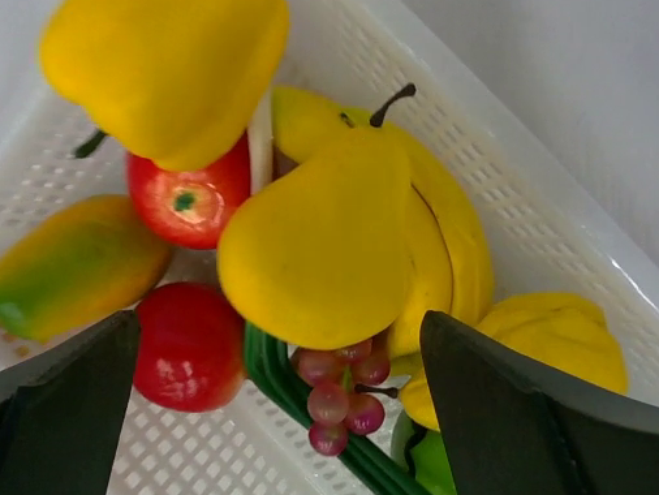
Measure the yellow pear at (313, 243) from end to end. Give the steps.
Physical size ≈ 7.3 cm
Edge pixels: (312, 347), (315, 154)
Size in pixels = √((315 − 312)² + (347 − 154)²) = 193 px
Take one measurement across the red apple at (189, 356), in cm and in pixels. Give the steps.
Physical size ≈ 7.0 cm
Edge pixels: (187, 410), (193, 283)
Size in pixels = √((193 − 187)² + (410 − 283)²) = 127 px
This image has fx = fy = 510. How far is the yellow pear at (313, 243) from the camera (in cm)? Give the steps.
Distance = focal length × physical size ÷ size in pixels = 510 × 7.3 ÷ 193 = 19.3 cm
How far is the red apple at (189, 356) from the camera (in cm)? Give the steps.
Distance = focal length × physical size ÷ size in pixels = 510 × 7.0 ÷ 127 = 28.1 cm
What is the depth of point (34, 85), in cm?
22.5
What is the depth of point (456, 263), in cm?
22.7
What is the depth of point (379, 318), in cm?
19.3
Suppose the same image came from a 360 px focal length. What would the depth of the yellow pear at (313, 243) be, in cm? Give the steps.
Distance = focal length × physical size ÷ size in pixels = 360 × 7.3 ÷ 193 = 13.6 cm
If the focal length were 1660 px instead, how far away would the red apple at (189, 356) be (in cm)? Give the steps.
Distance = focal length × physical size ÷ size in pixels = 1660 × 7.0 ÷ 127 = 91.5 cm
